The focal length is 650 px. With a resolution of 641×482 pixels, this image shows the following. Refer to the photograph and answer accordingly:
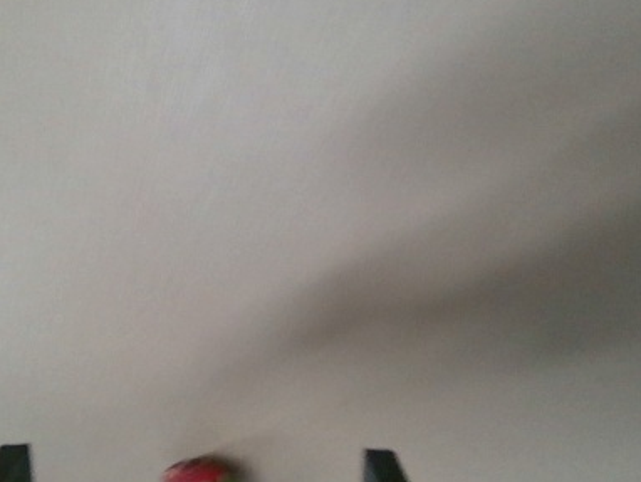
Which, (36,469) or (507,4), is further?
(36,469)

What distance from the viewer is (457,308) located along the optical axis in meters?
0.23

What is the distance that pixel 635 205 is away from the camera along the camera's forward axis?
21.1 centimetres

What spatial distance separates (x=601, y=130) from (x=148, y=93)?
149 mm

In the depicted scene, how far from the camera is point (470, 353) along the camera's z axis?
0.769ft

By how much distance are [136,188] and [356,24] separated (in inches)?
3.90

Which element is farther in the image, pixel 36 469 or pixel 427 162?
pixel 36 469

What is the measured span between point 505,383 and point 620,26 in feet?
0.40

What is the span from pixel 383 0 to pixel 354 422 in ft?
0.49

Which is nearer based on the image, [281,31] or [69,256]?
[281,31]

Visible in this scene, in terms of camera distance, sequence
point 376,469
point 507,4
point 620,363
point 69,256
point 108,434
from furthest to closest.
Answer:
1. point 108,434
2. point 69,256
3. point 620,363
4. point 507,4
5. point 376,469

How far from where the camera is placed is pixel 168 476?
10.55 inches

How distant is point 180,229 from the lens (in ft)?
0.79

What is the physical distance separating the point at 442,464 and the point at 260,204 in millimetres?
118

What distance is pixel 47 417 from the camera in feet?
0.91

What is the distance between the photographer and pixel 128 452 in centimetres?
27.5

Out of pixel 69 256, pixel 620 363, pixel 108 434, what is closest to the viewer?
pixel 620 363

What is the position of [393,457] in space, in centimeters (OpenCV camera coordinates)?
(1.6, 4.8, 14.6)

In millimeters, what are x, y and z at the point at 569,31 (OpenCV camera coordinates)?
(73, -62, 200)

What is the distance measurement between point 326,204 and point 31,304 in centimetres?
13.4

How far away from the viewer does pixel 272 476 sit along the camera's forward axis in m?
0.26

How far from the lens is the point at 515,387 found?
23.5 cm

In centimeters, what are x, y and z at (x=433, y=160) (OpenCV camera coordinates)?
(3.6, -2.6, 21.7)
